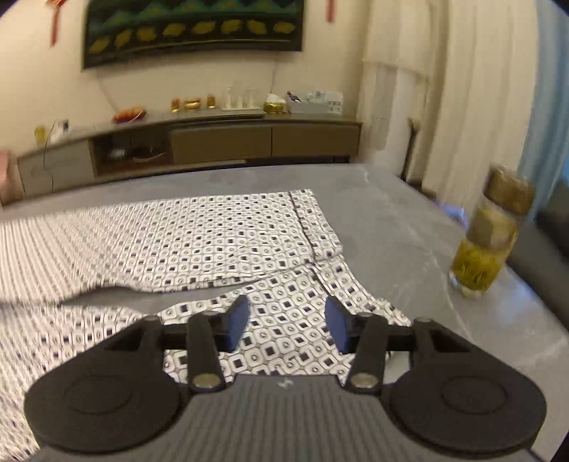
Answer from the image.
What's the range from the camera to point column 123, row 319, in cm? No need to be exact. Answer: 22 cm
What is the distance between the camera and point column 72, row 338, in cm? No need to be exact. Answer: 19 cm
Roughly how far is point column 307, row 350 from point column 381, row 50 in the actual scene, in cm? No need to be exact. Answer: 182 cm
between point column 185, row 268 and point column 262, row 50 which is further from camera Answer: point column 262, row 50
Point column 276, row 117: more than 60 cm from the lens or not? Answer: yes
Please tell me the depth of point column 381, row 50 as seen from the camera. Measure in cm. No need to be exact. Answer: 130 cm
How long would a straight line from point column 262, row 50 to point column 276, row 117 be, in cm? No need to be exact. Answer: 50 cm
